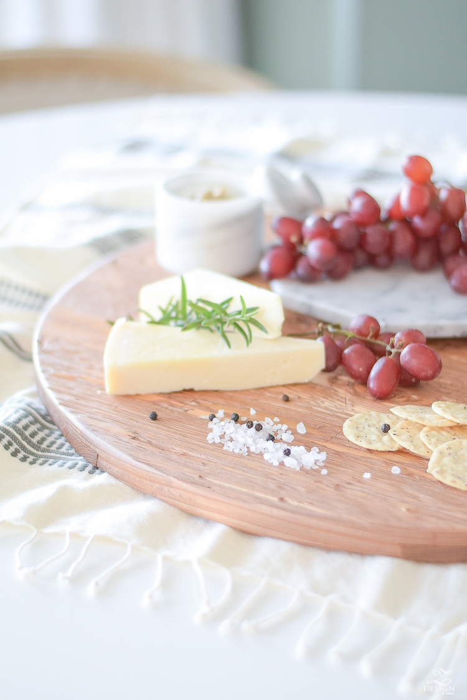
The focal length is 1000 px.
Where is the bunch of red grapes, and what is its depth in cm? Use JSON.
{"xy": [380, 355], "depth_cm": 60.1}
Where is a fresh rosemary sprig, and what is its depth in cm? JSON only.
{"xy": [208, 316], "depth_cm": 58.8}
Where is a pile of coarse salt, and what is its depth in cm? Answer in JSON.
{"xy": [261, 441], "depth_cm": 53.6}
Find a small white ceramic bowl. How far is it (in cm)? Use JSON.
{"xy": [208, 224], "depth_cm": 68.7}
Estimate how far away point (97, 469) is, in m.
0.544
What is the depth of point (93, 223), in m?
0.848
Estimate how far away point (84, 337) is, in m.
0.643
